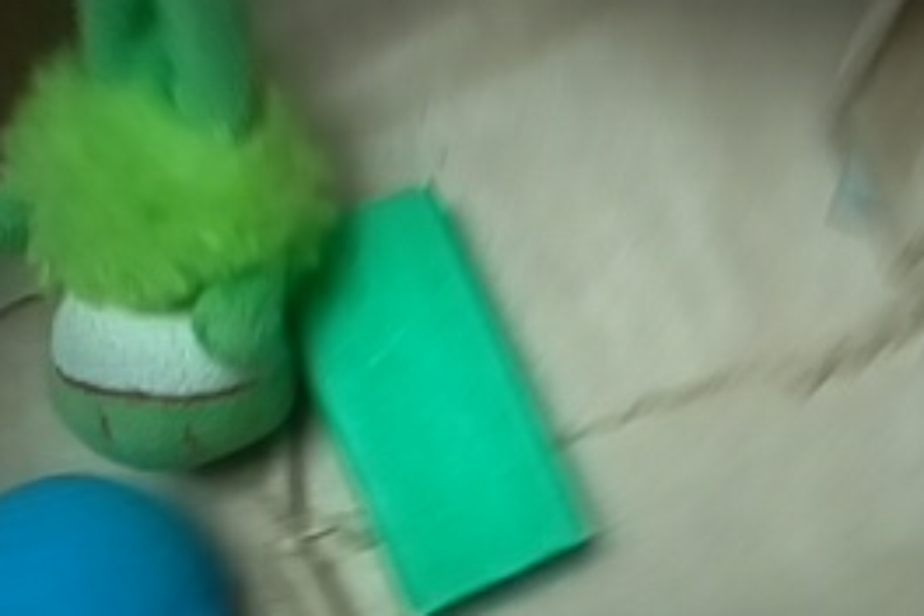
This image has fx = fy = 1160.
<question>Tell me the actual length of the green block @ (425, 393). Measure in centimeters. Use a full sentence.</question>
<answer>The real-world length of the green block @ (425, 393) comes to approximately 5.8 cm.</answer>
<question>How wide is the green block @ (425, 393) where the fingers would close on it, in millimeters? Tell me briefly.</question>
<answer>The green block @ (425, 393) is roughly 29 mm across.</answer>
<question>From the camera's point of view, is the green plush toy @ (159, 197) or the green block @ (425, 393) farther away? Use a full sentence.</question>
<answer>Between the green block @ (425, 393) and the green plush toy @ (159, 197), the greater distance from the camera belongs to the green block.</answer>
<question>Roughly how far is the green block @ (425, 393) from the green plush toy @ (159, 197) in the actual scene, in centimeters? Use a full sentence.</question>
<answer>distance from the green block @ (425, 393) to the green plush toy @ (159, 197) is roughly 4.7 cm</answer>
